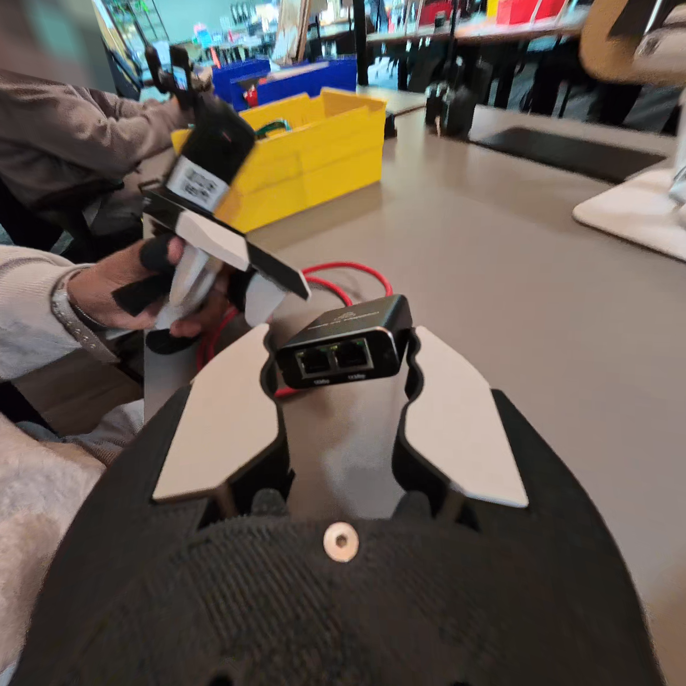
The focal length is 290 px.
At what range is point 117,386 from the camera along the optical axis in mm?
1250

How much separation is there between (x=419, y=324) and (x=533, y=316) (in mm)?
95

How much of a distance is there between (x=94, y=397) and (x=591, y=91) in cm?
262.8

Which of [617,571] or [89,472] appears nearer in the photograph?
[617,571]

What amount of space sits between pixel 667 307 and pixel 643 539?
0.619 ft

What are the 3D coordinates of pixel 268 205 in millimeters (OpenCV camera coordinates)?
(-106, -196, 411)

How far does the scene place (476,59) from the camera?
175.2cm

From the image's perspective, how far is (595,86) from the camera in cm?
130.0

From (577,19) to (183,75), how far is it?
1783 millimetres

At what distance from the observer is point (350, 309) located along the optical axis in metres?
0.152

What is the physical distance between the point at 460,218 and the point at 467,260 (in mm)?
90

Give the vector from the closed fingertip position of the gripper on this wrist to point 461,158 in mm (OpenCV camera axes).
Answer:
(199, -302, 337)

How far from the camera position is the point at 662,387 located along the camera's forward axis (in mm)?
191

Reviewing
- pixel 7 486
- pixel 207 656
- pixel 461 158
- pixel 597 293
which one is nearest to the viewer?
pixel 207 656

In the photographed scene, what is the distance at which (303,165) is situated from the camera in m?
0.395

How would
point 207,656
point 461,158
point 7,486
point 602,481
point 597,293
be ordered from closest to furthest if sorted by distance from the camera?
1. point 207,656
2. point 602,481
3. point 7,486
4. point 597,293
5. point 461,158

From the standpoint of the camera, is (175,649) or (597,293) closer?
(175,649)

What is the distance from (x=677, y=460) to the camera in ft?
0.537

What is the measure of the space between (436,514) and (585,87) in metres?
2.124

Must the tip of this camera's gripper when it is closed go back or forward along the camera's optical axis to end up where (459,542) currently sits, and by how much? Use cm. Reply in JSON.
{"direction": "back", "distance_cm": 9.5}

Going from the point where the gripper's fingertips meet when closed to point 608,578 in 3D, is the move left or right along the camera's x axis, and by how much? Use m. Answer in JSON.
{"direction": "right", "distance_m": 0.047}

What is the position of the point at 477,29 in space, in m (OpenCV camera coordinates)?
(0.761, -1.772, 1.628)

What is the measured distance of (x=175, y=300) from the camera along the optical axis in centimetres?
17.9

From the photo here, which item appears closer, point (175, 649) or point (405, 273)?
point (175, 649)

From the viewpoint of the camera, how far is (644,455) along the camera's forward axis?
168mm

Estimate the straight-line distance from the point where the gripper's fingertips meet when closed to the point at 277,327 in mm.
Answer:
154

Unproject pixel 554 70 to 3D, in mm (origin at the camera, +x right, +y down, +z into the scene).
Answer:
(1087, -1403, 1480)
